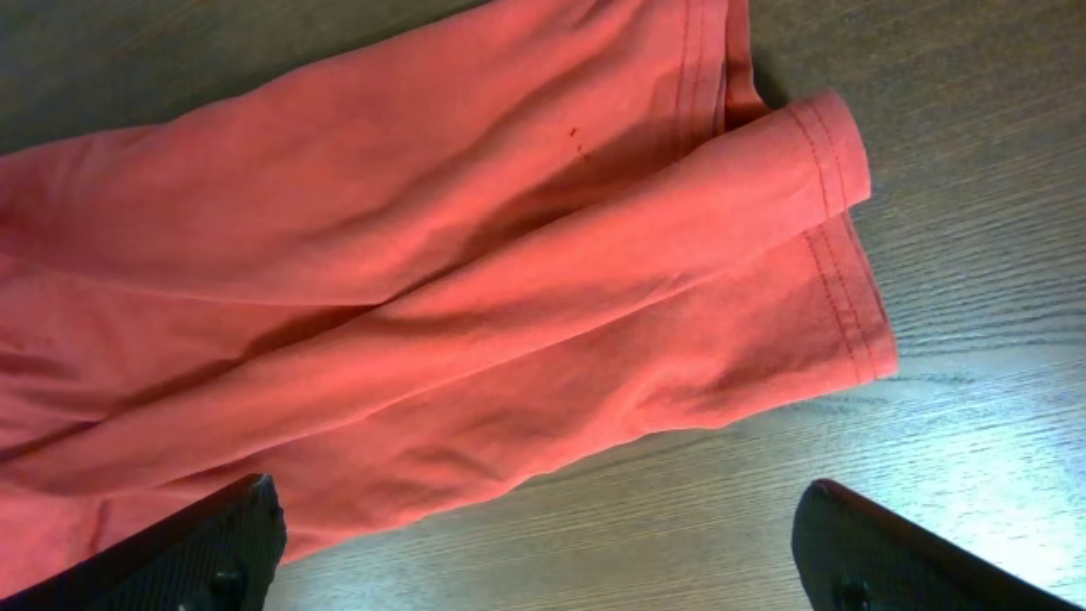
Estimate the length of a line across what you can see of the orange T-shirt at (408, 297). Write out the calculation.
Actual span ≈ 22.7 cm
Endpoints: (335, 59), (472, 501)
Span in the image = √((472 − 335)² + (501 − 59)²) = 463 px
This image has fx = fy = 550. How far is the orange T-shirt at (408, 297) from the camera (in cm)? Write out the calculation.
Distance from the camera = focal length × actual span / span in the image = 550 × 22.7 / 463 = 27.0 cm
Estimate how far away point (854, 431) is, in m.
0.245
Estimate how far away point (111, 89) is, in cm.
28.1
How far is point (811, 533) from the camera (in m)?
0.090
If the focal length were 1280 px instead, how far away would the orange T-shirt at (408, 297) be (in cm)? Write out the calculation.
Distance from the camera = focal length × actual span / span in the image = 1280 × 22.7 / 463 = 62.8 cm
